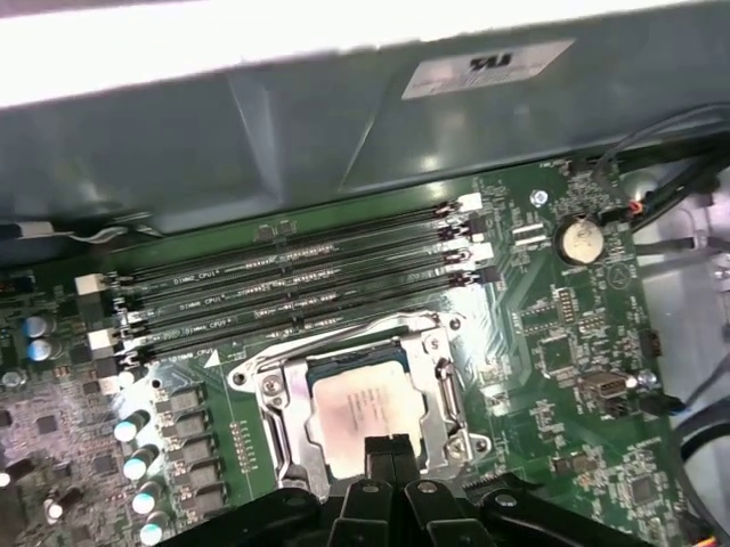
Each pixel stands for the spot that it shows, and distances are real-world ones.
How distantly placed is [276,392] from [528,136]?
0.14 m

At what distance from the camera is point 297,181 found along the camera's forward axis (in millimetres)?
151

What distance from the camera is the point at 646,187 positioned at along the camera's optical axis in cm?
22.9

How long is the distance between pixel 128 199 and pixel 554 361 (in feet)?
0.60

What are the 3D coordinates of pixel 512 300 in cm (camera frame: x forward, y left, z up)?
(20.4, -6.8, -1.0)

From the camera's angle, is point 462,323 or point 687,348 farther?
point 687,348

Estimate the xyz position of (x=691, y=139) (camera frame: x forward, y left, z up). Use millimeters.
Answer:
(235, -173, 73)

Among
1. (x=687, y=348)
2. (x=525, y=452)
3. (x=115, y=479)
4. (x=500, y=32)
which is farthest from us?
(x=687, y=348)

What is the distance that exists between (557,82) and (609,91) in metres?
0.03

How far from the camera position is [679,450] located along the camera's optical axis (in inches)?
8.06

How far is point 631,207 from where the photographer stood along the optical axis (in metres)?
0.19

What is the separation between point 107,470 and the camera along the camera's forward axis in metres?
0.18

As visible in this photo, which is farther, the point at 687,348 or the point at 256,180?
the point at 687,348

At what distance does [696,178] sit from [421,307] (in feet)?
0.51

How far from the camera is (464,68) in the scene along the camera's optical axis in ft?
0.28

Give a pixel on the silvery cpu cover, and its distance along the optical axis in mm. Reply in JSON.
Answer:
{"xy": [443, 393], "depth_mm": 193}

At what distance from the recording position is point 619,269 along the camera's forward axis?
21.2 cm

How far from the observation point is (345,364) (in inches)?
7.37
